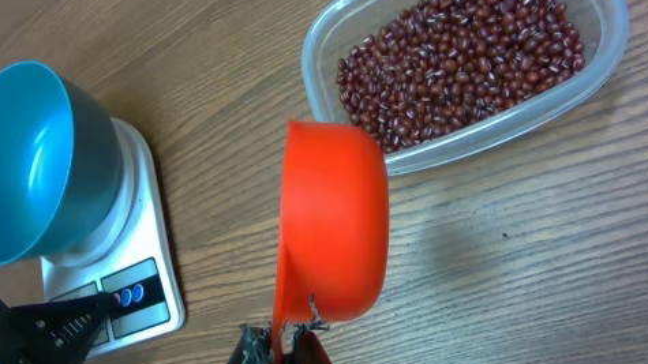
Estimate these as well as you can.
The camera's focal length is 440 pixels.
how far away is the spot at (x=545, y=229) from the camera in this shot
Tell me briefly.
272 millimetres.
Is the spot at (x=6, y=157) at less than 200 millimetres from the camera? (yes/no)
no
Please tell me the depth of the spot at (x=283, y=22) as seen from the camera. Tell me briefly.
The camera is 379 millimetres from the spot at (x=283, y=22).
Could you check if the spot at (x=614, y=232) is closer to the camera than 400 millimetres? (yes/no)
yes
